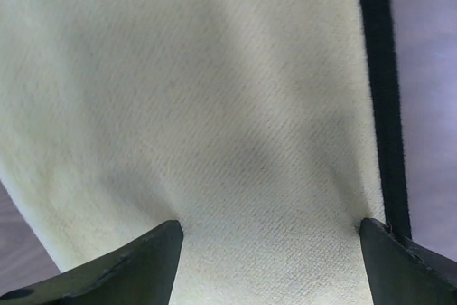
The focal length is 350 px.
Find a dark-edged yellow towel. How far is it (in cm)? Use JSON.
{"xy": [209, 101], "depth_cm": 13.1}
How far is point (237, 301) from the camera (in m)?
0.178
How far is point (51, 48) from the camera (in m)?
0.126
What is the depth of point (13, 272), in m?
0.181
